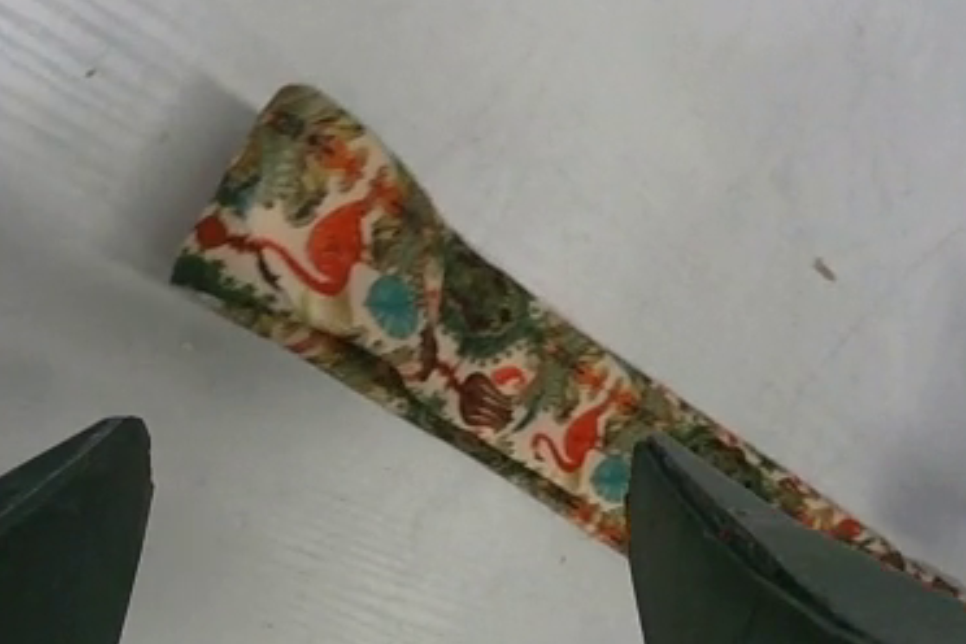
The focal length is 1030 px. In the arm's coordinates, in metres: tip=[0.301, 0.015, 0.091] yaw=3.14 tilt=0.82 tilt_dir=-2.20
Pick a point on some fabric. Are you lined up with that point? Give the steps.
Fabric: at (323, 245)
Going straight down, the gripper lands at: (209, 340)
Gap right in the picture ~ 0.008 m
Gap up in the picture ~ 0.024 m
Picture right, in the arm's axes = (cos(yaw), sin(yaw)) = (cos(3.14), sin(3.14)) = (-1.000, 0.002)
Picture up, in the arm's axes = (-sin(yaw), cos(yaw)) = (-0.002, -1.000)
Move = gap right * picture right + gap up * picture up = 0.008 * (-1.000, 0.002) + 0.024 * (-0.002, -1.000) = (-0.008, -0.024) m
Goal = tip + move = (0.301, 0.015) + (-0.008, -0.024) = (0.293, -0.009) m
Distance to move = sqrt((-0.008)**2 + (-0.024)**2) = 0.025 m
Lined up (within 0.02 m)? 0.025 >= 0.02, so no
